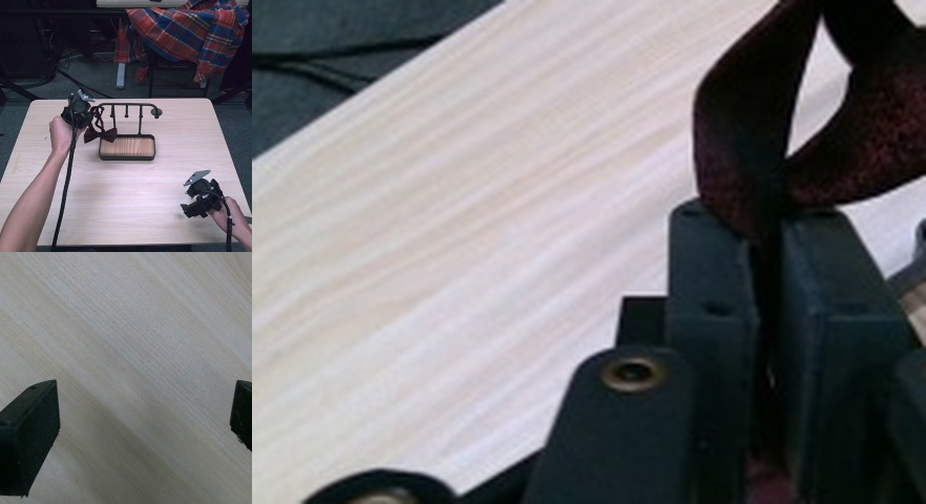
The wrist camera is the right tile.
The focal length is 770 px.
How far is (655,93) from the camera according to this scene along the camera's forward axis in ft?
1.043

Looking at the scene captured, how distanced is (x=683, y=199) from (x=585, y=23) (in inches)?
4.16

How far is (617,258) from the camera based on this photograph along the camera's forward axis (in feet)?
0.955

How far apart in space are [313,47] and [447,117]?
3.679ft

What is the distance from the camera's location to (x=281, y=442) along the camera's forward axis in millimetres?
305

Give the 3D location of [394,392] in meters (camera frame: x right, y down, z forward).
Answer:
(-0.071, 0.053, 0.298)

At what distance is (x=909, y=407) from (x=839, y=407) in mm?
13

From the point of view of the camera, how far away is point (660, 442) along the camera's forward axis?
0.065 m

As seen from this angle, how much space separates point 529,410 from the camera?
0.909 ft

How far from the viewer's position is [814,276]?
87 millimetres

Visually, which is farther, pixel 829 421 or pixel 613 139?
pixel 613 139

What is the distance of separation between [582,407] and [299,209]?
0.309 meters

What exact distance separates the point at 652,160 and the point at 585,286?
5.8 cm

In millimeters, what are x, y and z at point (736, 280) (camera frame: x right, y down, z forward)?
(18, 3, 92)

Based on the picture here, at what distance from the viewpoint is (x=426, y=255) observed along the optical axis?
32.1 centimetres

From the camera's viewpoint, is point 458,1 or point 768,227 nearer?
point 768,227

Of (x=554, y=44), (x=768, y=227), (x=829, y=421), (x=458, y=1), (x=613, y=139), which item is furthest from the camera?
(x=458, y=1)

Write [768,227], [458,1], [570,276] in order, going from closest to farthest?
1. [768,227]
2. [570,276]
3. [458,1]

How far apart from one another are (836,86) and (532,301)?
0.145 metres

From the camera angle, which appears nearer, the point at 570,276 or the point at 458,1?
the point at 570,276

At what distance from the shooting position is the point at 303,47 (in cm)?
136.8

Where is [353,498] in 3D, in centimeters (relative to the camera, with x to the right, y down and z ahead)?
(-1.9, 2.0, 6.6)

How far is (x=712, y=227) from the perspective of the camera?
4.25 inches
